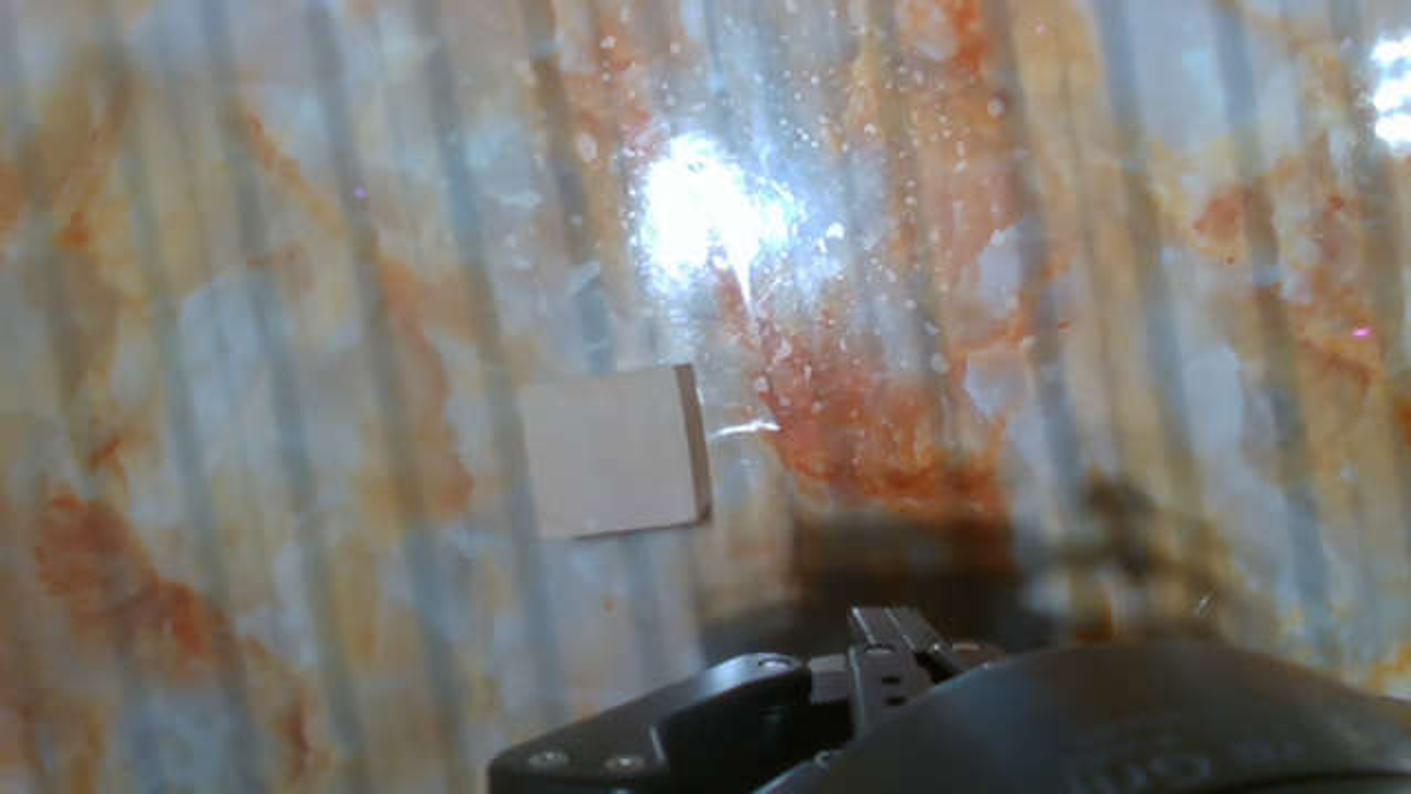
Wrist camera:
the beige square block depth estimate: 14.1 inches.
